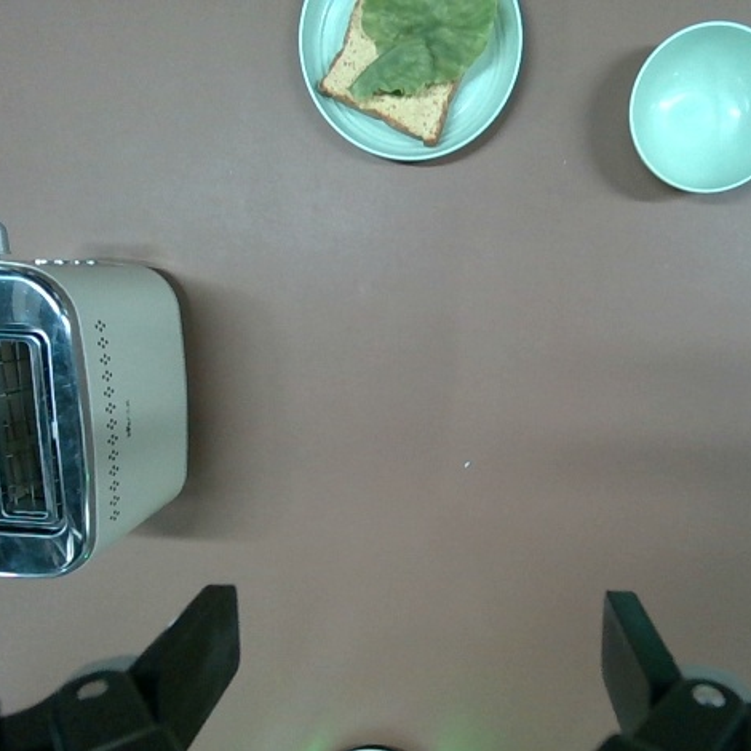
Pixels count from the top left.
### The gripper needs to line up with the toaster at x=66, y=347; what side-to-side move does that take?
Left by 280 mm.

### Robot self-check: advance 450 mm in gripper direction; still short of the toaster?
No.

